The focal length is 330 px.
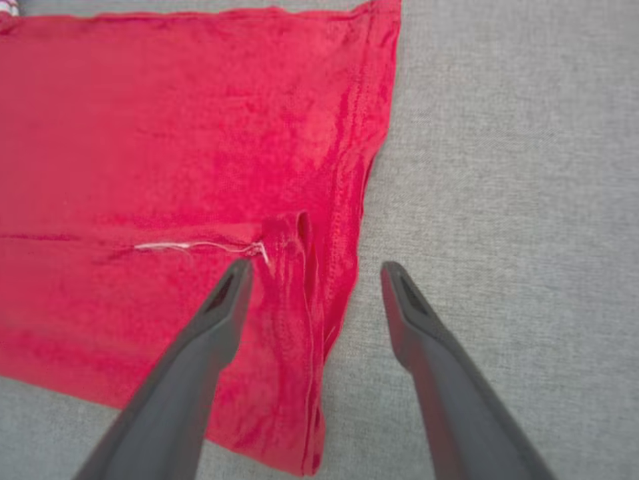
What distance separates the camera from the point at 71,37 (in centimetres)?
20.9

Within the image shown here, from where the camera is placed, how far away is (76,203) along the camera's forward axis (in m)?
0.175

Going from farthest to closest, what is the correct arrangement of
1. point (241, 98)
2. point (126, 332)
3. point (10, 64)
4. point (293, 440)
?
1. point (10, 64)
2. point (241, 98)
3. point (126, 332)
4. point (293, 440)

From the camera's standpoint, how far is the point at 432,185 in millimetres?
158

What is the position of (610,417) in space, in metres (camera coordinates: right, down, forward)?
(0.115, 0.071, 0.130)

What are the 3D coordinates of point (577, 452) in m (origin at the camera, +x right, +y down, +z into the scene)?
(0.102, 0.084, 0.129)

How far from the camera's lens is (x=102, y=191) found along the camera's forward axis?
0.573 feet

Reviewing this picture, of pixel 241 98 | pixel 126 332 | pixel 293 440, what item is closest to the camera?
pixel 293 440

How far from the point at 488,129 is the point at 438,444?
0.479 ft

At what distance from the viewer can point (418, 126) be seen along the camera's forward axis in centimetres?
16.5

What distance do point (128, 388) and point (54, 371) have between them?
46 mm

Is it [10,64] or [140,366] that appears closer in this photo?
[140,366]

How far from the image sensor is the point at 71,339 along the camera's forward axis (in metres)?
0.160

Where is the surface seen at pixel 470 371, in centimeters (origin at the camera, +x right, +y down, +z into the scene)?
(3.2, 2.8, 7.2)

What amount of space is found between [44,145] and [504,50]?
270 millimetres

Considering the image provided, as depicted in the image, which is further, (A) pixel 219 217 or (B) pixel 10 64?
(B) pixel 10 64

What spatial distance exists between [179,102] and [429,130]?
0.138m

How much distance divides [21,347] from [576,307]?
10.66 inches

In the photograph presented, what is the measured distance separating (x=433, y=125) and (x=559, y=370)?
0.121 meters

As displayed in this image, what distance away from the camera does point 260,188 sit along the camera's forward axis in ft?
0.536

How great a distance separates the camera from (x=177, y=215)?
16.5cm

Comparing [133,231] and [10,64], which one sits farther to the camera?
[10,64]

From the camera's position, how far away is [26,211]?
0.179m
